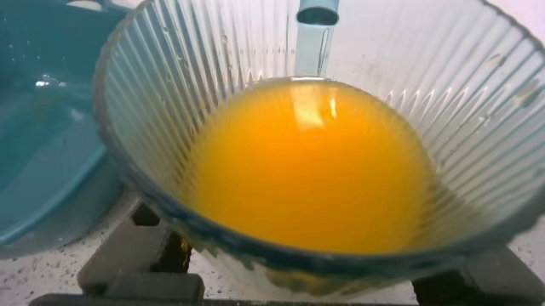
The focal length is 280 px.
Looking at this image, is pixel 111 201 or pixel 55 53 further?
pixel 55 53

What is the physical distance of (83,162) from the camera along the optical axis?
0.230 m

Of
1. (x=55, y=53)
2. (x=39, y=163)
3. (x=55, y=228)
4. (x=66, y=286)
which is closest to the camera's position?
(x=55, y=228)

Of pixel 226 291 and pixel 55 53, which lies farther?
pixel 55 53

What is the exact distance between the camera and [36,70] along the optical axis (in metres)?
0.260

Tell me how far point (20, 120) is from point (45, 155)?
5.2cm

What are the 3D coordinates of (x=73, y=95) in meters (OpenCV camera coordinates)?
(-0.191, -0.059, 0.266)

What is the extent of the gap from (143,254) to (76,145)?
21.9cm

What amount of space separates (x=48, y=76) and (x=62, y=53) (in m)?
0.031

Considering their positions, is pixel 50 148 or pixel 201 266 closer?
pixel 201 266

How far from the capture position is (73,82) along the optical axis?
0.267 m

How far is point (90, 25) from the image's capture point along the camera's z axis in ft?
0.764

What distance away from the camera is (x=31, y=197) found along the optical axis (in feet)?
0.692

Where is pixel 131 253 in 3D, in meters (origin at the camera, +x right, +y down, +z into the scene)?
(-0.036, 0.025, 0.071)

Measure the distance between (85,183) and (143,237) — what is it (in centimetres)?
8.7

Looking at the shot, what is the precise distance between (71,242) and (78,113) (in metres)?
0.126

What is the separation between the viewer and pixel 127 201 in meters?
0.214

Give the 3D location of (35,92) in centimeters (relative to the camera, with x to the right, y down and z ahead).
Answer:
(-22.6, -6.2, 26.3)

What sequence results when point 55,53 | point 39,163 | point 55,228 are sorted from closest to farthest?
1. point 55,228
2. point 39,163
3. point 55,53

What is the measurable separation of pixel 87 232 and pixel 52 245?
0.031 m

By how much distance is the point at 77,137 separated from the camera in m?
0.244

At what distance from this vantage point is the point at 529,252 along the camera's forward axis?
0.691ft

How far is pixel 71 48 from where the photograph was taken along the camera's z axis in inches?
9.88
